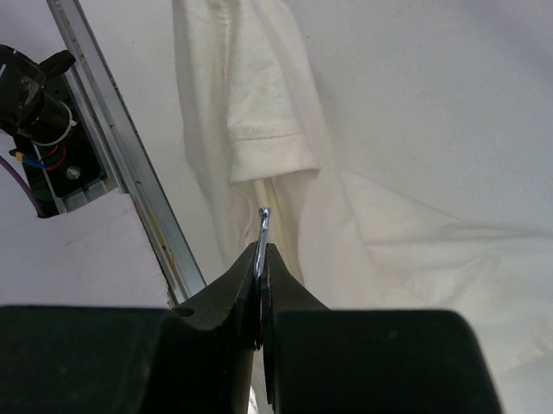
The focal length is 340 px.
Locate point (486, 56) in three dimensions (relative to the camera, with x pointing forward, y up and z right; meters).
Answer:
(0.428, 0.199, 0.269)

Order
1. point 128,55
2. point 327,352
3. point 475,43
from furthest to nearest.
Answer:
point 128,55 → point 475,43 → point 327,352

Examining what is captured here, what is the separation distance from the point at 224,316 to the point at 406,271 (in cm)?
35.2

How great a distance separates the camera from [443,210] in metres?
0.395

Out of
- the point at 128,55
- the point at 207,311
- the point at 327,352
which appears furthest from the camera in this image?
the point at 128,55

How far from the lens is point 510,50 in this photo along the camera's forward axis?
0.426 metres

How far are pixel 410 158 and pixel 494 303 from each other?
18.4cm

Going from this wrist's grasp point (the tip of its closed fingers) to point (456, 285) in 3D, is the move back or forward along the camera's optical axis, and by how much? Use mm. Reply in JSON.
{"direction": "forward", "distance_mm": 207}

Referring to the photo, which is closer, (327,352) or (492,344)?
(327,352)

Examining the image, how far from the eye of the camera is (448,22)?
443 mm

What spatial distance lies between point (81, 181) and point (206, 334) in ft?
1.558

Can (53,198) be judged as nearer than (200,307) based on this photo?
No

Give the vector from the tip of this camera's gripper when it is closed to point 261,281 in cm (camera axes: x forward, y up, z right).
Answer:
(-4.8, -0.4, 0.2)

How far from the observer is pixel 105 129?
472 mm

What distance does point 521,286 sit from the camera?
338mm

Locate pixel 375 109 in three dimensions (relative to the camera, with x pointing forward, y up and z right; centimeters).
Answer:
(42.8, 13.0, 12.5)

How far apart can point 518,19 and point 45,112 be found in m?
0.606

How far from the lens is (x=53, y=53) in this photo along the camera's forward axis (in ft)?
1.640

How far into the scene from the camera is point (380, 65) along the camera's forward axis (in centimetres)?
44.0

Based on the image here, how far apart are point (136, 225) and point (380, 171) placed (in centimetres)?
31.2

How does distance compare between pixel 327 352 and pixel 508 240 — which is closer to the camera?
pixel 327 352

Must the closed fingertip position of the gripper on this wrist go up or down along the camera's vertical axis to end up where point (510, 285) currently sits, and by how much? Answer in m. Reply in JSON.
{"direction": "down", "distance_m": 0.058}

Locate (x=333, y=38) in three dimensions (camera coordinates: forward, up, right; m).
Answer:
(0.455, 0.236, 0.077)

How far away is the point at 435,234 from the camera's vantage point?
0.388 m

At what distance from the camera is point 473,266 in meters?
0.351

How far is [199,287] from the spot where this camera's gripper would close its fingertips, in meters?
0.282

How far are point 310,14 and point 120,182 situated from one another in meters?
0.347
